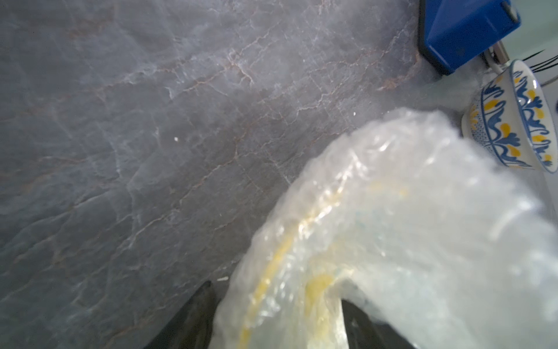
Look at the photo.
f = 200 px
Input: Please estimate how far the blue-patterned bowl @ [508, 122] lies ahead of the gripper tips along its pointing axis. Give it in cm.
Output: 13.1 cm
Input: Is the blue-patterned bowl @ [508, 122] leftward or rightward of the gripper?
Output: right
